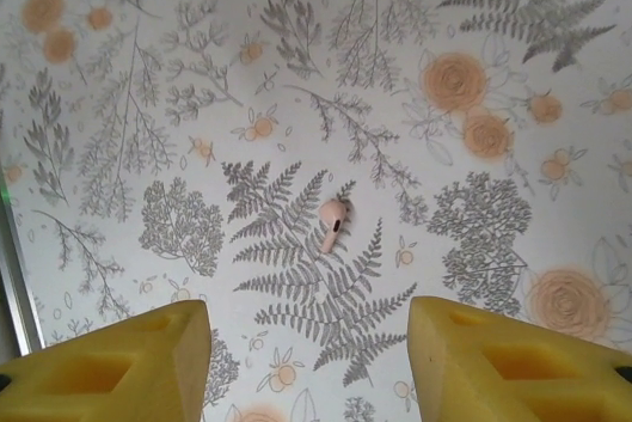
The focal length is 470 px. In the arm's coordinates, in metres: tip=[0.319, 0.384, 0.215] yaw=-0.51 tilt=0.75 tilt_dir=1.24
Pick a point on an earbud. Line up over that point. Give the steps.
Earbud: pixel (332, 213)
Where the gripper would land: (360, 294)
Error right in the picture ≈ -0.014 m
Error up in the picture ≈ 0.048 m
Picture right, in the arm's axes = (cos(yaw), sin(yaw)) = (cos(-0.51), sin(-0.51)) = (0.873, -0.488)
Picture up, in the arm's axes = (-sin(yaw), cos(yaw)) = (0.488, 0.873)
Move = error right × picture right + error up × picture up = -0.014 × (0.873, -0.488) + 0.048 × (0.488, 0.873) = (0.011, 0.049) m
Target = tip + move = (0.319, 0.384) + (0.011, 0.049) = (0.330, 0.433) m
Length of the move = √(0.011² + 0.049²) = 0.050 m
Lined up before moving (within 0.02 m)? 0.050 ≥ 0.02, so no
